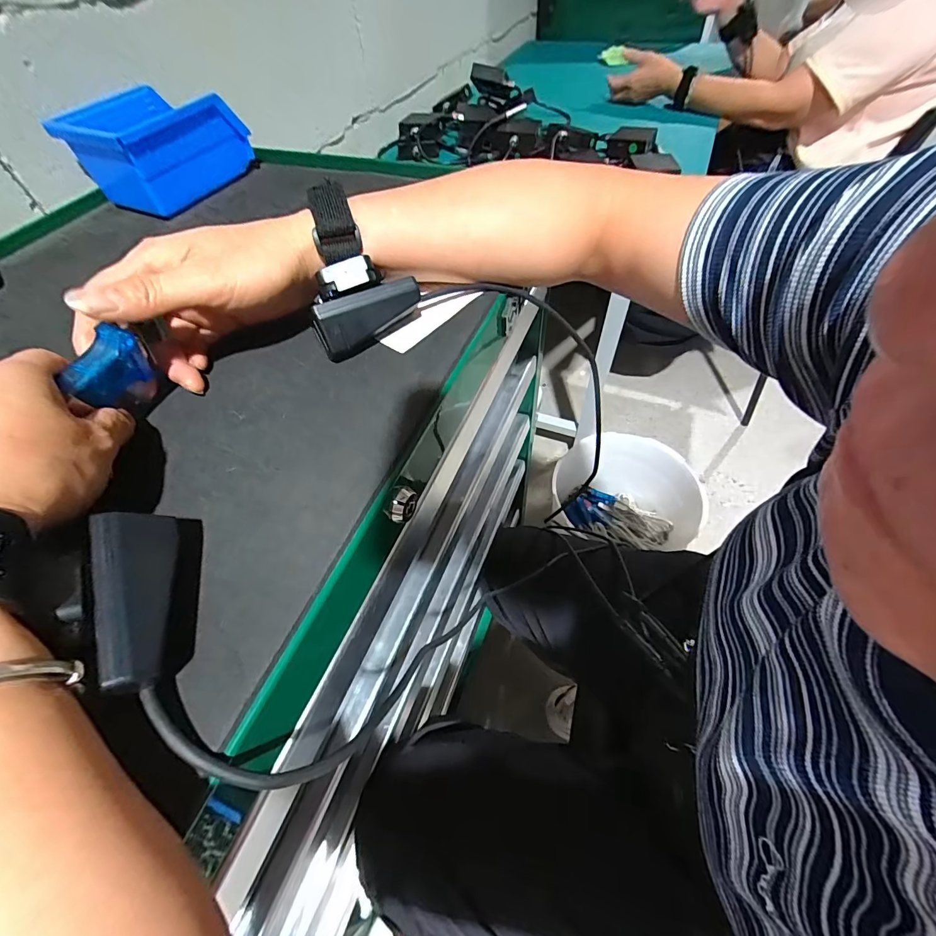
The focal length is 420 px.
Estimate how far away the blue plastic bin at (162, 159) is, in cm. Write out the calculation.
Endpoints: (48, 133), (251, 133)
Actual size ≈ 21.2 cm
Apparent size = 251 − 48 = 203 px
Depth = focal length × actual size / apparent size = 420 × 21.2 / 203 = 43.9 cm
